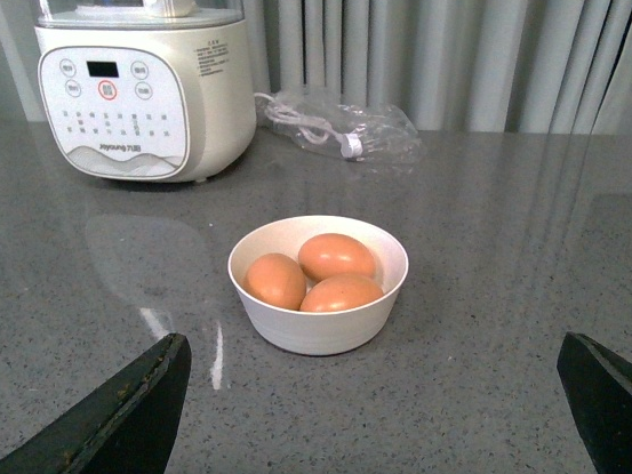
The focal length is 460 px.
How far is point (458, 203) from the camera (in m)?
0.484
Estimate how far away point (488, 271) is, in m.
0.373
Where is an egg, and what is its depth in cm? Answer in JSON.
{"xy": [346, 290], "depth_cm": 27.5}
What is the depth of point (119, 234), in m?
0.423
